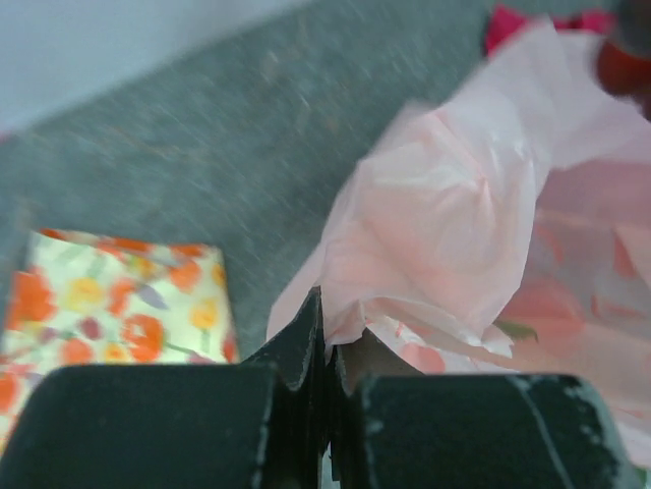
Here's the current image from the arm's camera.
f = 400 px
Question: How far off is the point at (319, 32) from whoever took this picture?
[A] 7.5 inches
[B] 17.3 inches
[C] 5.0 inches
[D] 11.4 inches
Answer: [B]

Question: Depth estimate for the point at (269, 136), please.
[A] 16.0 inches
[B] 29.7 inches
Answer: [A]

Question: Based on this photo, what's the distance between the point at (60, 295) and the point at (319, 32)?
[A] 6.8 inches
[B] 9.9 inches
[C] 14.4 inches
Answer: [C]

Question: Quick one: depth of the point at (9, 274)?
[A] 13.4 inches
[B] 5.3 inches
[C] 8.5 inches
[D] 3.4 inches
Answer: [A]

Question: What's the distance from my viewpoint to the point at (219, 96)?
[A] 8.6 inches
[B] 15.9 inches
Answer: [B]

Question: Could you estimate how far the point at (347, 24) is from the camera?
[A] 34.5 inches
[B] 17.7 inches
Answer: [B]

